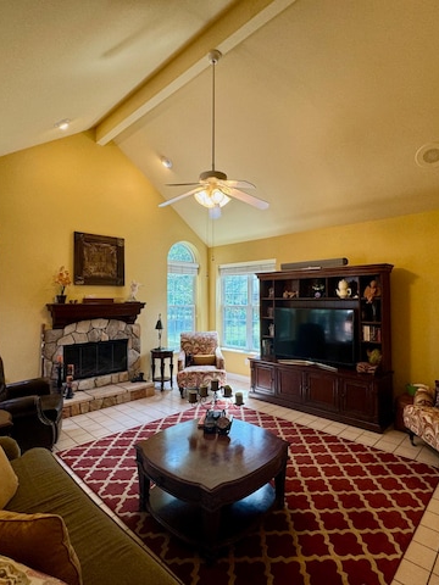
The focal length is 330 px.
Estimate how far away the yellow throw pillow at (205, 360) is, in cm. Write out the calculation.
Edges: (191, 360), (216, 360)
True size ~ 41.2 cm
Apparent size = 216 - 191 = 25 px
Depth = focal length * true size / apparent size = 330 * 41.2 / 25 = 543.8 cm
